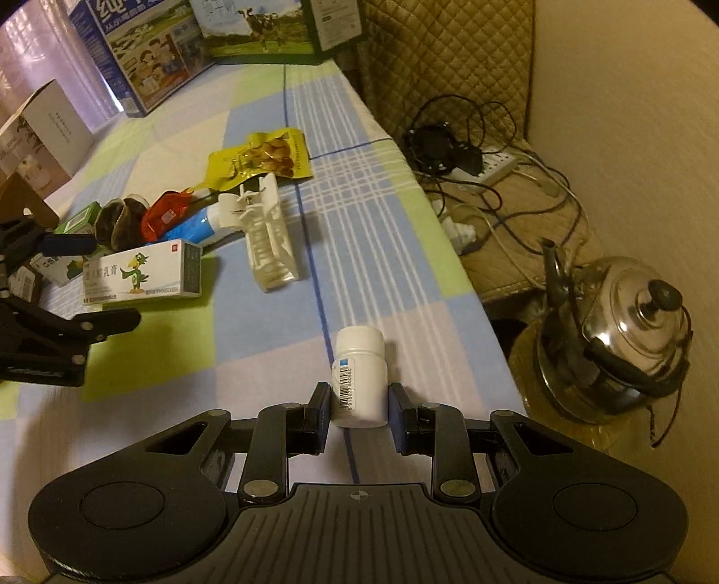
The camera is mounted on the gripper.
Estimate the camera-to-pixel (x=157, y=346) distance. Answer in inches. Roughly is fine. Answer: 8 inches
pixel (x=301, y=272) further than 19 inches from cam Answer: Nope
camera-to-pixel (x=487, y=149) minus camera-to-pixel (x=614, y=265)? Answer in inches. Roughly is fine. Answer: 12 inches
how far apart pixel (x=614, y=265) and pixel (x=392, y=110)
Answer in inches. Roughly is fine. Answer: 20 inches
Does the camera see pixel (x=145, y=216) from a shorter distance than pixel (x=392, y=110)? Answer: Yep
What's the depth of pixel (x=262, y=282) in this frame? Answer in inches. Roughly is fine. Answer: 8 inches
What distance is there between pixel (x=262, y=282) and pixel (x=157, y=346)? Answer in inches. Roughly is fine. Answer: 4 inches
